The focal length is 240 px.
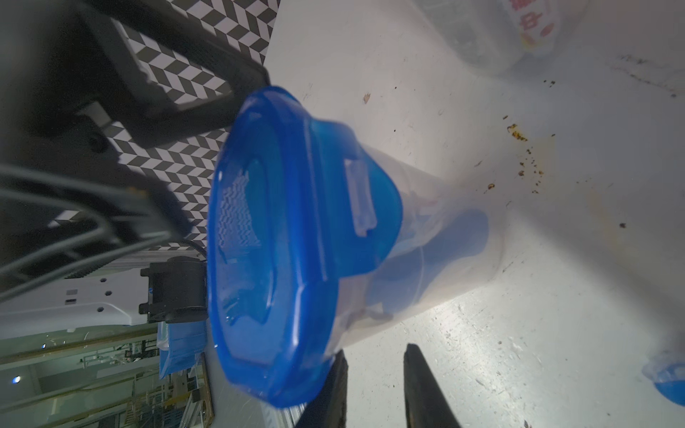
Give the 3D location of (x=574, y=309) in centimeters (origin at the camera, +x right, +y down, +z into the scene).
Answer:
(11.3, 4.2, 12.6)

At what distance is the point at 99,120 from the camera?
10.1 centimetres

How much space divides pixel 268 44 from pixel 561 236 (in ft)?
1.824

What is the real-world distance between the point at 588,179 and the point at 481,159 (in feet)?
0.185

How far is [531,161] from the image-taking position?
0.473 feet

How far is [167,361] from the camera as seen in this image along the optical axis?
0.634 m

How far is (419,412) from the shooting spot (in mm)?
63

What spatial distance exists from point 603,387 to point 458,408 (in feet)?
0.274

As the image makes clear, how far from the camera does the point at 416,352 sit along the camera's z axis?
0.285 ft

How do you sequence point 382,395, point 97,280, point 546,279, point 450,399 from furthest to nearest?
point 97,280
point 382,395
point 450,399
point 546,279

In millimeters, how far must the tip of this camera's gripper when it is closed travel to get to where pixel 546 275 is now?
114

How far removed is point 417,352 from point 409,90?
0.197 metres

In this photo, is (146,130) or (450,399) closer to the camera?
(146,130)

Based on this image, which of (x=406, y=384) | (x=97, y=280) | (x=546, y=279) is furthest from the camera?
(x=97, y=280)

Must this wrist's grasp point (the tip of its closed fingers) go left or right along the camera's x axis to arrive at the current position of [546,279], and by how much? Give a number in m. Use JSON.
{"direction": "right", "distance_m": 0.104}

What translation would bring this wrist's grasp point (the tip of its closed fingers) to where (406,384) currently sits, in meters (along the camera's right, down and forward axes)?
(0.015, 0.002, -0.012)

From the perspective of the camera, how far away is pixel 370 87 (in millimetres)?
243

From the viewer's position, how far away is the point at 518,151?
149 mm

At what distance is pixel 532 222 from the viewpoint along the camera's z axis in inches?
5.59

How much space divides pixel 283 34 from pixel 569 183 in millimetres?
447

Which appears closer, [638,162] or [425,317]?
[638,162]

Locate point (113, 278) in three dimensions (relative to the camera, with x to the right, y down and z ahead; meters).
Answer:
(-0.321, 0.067, 0.310)

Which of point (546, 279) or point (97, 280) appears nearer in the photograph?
point (546, 279)

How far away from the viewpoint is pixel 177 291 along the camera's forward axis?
1.143 ft

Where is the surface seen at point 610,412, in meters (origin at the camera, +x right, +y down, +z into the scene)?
(0.121, 0.085, 0.115)

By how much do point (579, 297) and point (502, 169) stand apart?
3.08 inches

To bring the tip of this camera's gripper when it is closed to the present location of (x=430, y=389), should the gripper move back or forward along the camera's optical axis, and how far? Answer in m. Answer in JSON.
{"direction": "back", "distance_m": 0.026}
